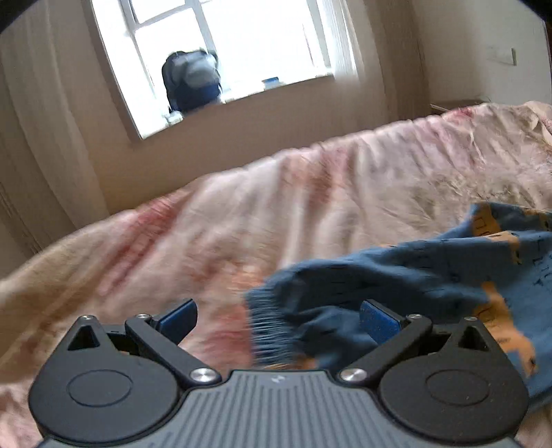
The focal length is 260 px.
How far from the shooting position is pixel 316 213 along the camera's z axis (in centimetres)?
30.4

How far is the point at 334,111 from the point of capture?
1.489 m

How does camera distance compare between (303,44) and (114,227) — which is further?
(303,44)

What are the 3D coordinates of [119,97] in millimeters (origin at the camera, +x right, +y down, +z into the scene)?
(-931, -808, 1120)

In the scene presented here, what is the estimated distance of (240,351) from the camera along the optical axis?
0.203 meters

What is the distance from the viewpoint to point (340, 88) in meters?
1.391

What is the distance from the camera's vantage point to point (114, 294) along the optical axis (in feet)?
0.880

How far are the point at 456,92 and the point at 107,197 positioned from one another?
232.7cm

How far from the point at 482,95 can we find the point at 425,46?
0.503 m

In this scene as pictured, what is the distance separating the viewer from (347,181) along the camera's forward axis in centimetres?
33.0

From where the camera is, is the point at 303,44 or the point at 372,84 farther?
the point at 303,44

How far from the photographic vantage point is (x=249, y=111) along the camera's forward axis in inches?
54.53

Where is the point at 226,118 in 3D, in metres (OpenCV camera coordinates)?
(-0.318, -0.695, 1.385)

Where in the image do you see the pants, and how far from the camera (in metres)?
[397,286], 0.187 metres

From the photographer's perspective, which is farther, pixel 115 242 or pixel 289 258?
pixel 115 242

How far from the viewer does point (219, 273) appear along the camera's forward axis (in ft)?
0.884

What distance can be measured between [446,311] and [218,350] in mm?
195

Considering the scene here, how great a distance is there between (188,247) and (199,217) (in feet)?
0.173
